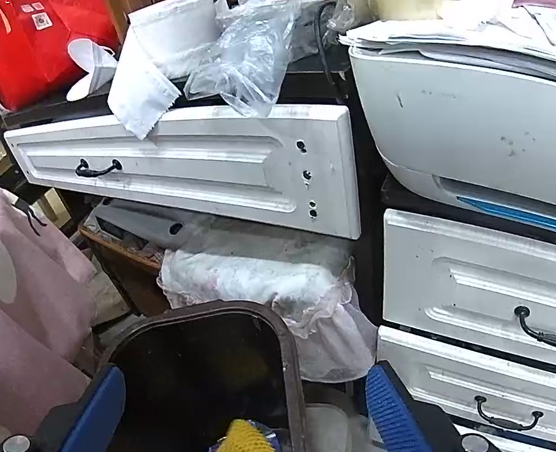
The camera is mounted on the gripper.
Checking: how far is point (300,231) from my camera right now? About 55.5 centimeters.
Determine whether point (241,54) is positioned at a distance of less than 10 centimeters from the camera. No.
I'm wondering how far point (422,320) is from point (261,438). About 26.2 centimeters.
